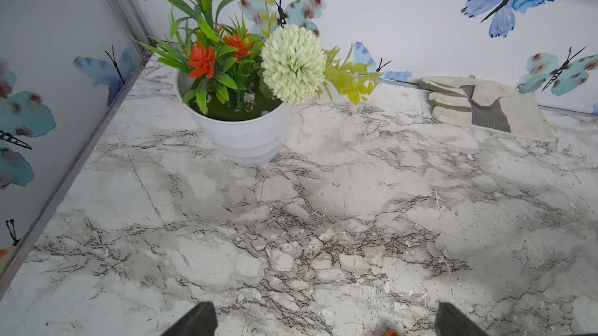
Relative to the jaws, the side-to-side position of the white flower pot seen at (250,140) is 82 millimetres to the left.
In the end effector frame, the vertical misalignment between the approach axis and the white flower pot seen at (250,140) is 13 millimetres up.
